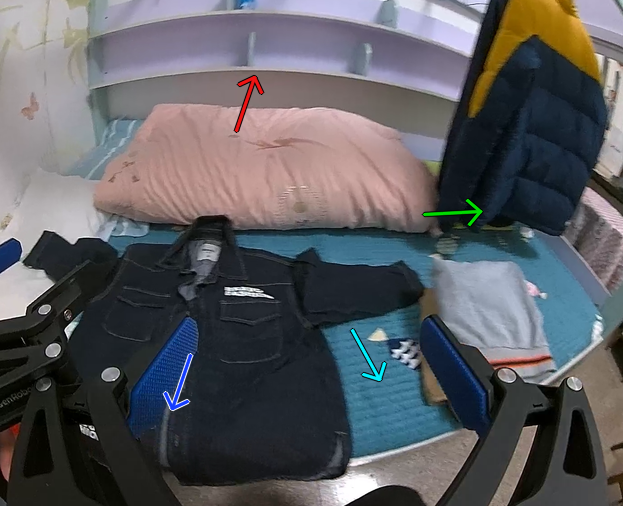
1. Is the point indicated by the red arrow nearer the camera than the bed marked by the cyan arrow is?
nope
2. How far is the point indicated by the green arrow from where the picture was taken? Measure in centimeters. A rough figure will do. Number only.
61
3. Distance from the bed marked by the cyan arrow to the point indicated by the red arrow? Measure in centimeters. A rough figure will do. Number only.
112
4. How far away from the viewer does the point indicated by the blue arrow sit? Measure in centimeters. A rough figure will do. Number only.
37
